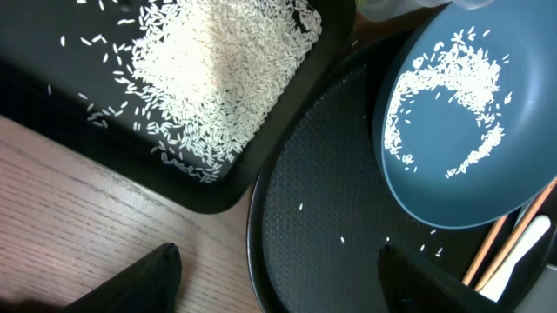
Which object, point (x=452, y=22) or point (x=417, y=179), has more distance to the camera? Format: JSON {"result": "point (x=417, y=179)"}
Which object, point (x=521, y=160) or point (x=338, y=56), has more distance to the camera? Format: JSON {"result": "point (x=521, y=160)"}
Which object, point (x=399, y=129) or point (x=499, y=263), has more distance to the camera? Format: JSON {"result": "point (x=499, y=263)"}
Give me the depth of point (x=224, y=264). Give it in centimeters. Format: JSON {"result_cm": 25.8}
